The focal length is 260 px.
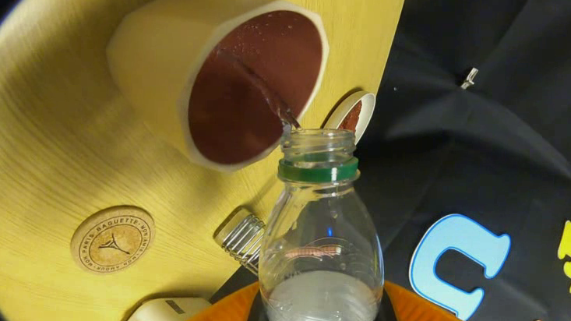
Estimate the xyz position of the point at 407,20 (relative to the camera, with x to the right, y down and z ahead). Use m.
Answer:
(0.418, -0.611, 0.733)

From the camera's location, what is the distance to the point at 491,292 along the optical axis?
1.439 ft

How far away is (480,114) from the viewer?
28.59 inches

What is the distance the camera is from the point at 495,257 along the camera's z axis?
493 mm

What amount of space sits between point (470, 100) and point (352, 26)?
692mm

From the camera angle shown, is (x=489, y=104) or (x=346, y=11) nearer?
(x=346, y=11)

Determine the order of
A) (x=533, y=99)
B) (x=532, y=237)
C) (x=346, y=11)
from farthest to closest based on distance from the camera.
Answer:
(x=533, y=99) > (x=532, y=237) > (x=346, y=11)

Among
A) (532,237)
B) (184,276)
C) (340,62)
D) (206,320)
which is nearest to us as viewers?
(206,320)

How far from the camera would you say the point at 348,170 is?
9.6 centimetres

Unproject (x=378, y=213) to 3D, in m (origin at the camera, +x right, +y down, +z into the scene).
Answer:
(0.241, 0.158, 0.625)

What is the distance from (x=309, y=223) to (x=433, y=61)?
984mm

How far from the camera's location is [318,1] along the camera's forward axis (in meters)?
0.24

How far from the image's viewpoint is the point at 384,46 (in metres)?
0.53

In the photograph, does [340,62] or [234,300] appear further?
[340,62]

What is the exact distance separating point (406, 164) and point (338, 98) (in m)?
0.37

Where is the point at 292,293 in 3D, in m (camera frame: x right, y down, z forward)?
(0.001, 0.065, 0.095)

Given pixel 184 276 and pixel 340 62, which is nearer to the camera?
pixel 184 276

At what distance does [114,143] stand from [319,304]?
18.4 centimetres

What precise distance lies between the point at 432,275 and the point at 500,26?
93.9cm

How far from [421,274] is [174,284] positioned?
55.9 cm

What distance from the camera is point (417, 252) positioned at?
1.796 feet

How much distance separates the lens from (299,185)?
99 mm

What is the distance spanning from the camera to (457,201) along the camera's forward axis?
612mm
